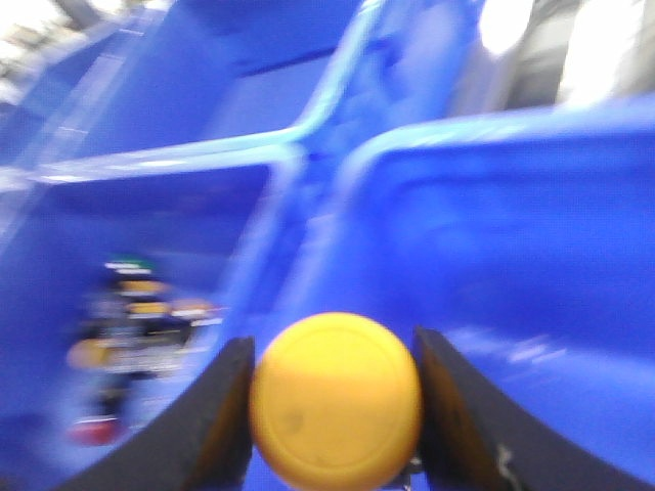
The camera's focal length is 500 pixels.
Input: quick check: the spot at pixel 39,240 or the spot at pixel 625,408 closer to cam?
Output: the spot at pixel 625,408
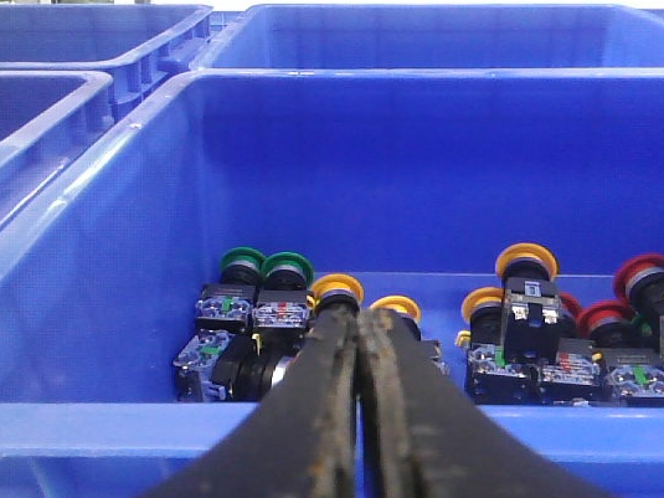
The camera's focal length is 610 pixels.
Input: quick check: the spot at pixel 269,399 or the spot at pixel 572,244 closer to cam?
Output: the spot at pixel 269,399
